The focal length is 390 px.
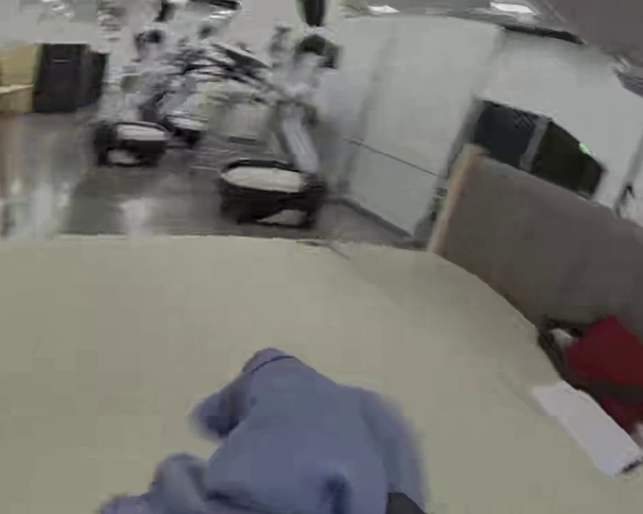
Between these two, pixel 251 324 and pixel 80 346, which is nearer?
pixel 80 346

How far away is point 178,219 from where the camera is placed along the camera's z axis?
2472 mm

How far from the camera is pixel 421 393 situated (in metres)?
0.582

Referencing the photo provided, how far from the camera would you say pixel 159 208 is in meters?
2.632

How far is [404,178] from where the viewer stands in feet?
9.420

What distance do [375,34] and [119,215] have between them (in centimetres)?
249.4

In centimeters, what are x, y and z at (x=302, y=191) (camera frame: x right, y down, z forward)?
(-12.6, -42.7, 251.6)

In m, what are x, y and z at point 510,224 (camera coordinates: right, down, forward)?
(0.487, -0.100, 0.939)

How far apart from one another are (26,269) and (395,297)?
846 mm

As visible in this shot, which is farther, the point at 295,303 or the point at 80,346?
the point at 295,303

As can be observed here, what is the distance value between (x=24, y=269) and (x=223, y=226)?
182.8 cm

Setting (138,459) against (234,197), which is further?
(234,197)

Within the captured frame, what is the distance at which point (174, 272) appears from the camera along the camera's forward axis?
0.810m

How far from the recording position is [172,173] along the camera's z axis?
11.968 feet

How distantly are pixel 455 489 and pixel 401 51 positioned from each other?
10.432 ft

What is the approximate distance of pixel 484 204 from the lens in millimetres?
1024

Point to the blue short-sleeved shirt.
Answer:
(301, 465)

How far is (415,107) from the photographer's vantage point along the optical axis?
9.107 feet
